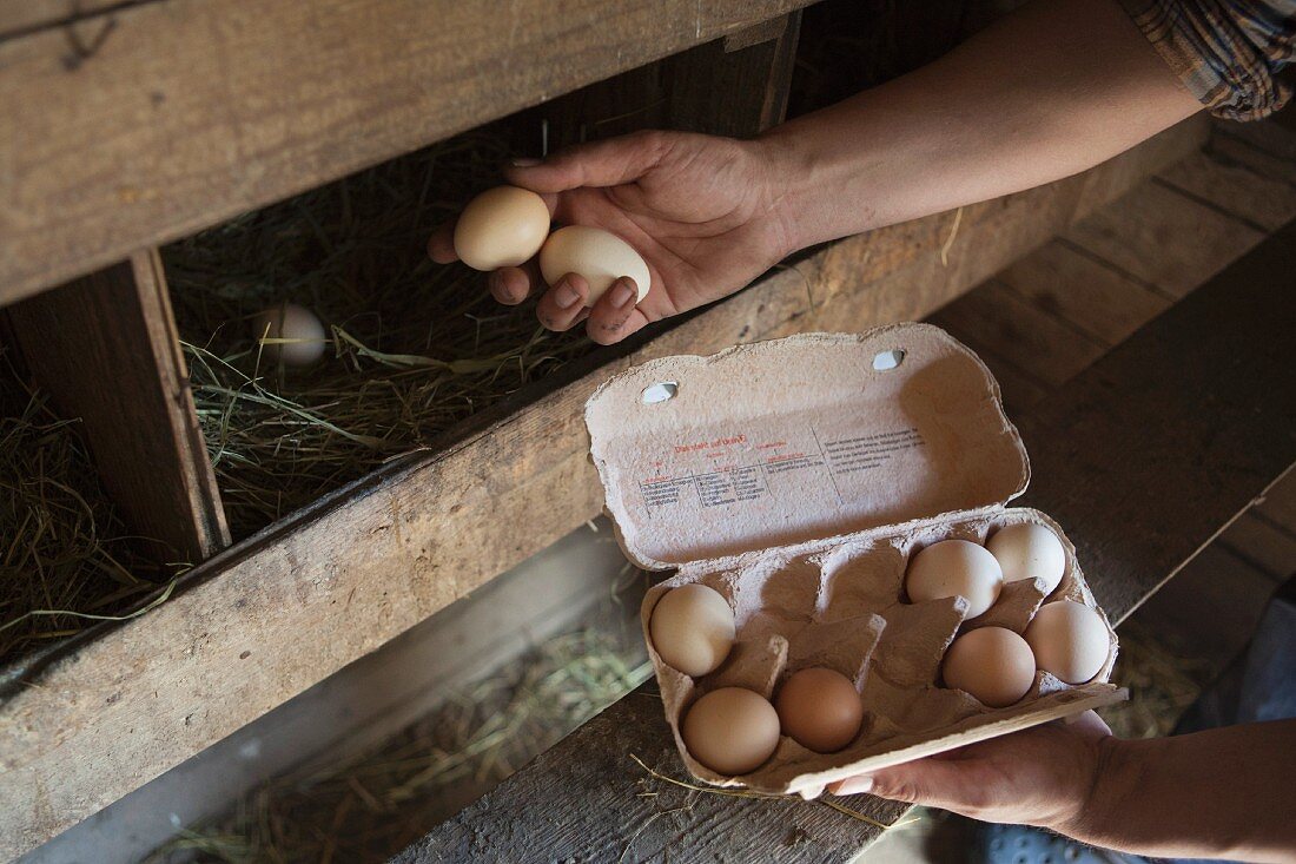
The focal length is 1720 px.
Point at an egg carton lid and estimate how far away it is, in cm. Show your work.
Location: (799, 443)
Endpoints: (596, 463), (1009, 421)
Span in the image = √((1009 − 596)² + (463 − 421)²) = 415 px
Actual span ≈ 20.9 cm
Depth = focal length × actual span ÷ span in the image = 1720 × 20.9 ÷ 415 = 86.6 cm
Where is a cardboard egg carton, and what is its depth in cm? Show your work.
Location: (831, 527)
Endpoints: (672, 360), (1013, 730)
Span in the image = √((1013 − 672)² + (730 − 360)²) = 503 px
Actual span ≈ 24.8 cm
Depth = focal length × actual span ÷ span in the image = 1720 × 24.8 ÷ 503 = 84.8 cm
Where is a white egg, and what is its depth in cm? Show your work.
Location: (593, 259)
Endpoints: (542, 248), (650, 275)
Span in the image = √((650 − 542)² + (275 − 248)²) = 111 px
Actual span ≈ 5.7 cm
Depth = focal length × actual span ÷ span in the image = 1720 × 5.7 ÷ 111 = 88.3 cm
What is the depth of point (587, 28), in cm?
71.4
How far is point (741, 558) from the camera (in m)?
0.825
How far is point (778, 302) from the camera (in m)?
0.997
